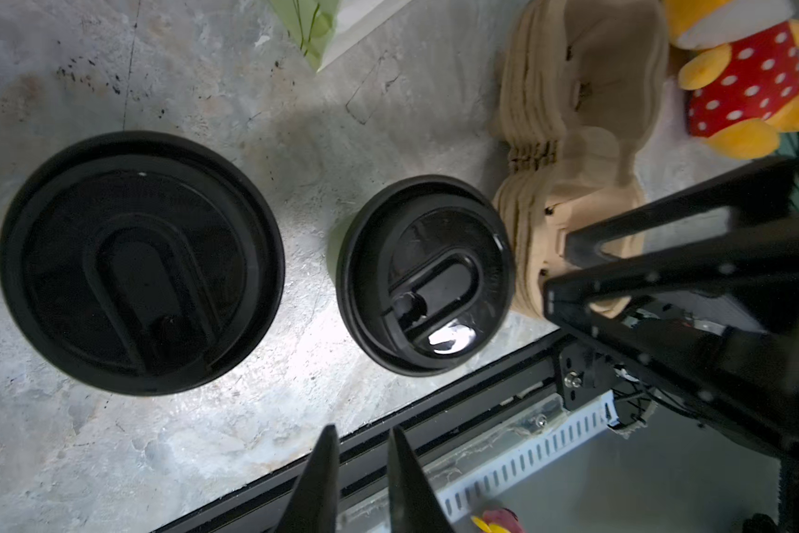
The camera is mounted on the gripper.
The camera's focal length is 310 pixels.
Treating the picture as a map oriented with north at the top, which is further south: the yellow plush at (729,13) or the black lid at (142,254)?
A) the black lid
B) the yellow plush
A) the black lid
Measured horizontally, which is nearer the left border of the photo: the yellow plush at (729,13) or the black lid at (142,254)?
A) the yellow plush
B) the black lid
B) the black lid
